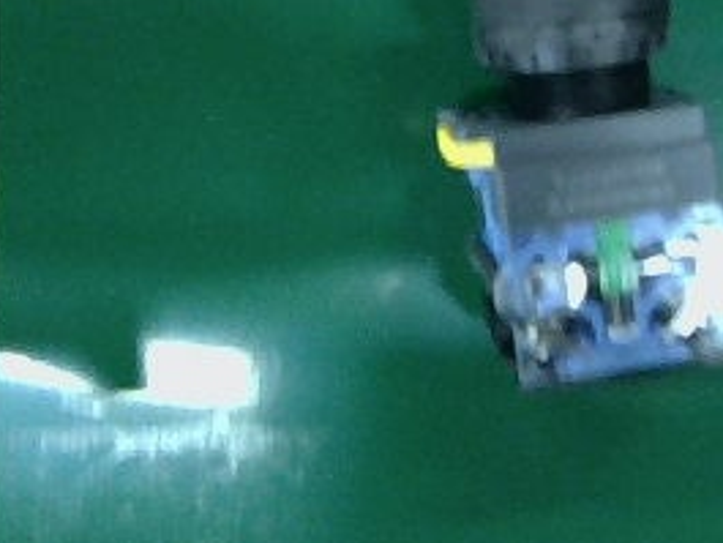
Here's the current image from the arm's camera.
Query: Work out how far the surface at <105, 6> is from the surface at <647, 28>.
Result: 8.0 centimetres
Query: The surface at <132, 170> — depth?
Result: 19.5 centimetres
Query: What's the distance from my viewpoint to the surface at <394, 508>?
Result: 21.1 centimetres
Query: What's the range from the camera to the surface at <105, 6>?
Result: 18.9 centimetres
